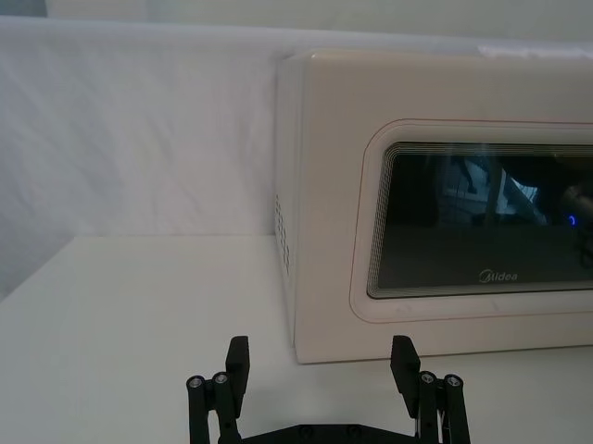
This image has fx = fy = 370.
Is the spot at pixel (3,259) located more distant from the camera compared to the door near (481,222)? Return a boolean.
true
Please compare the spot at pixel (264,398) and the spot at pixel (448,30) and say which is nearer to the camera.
the spot at pixel (264,398)
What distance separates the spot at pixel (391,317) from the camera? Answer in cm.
29.5 cm
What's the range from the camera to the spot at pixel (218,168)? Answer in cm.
53.6 cm
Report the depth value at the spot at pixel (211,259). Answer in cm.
49.6 cm
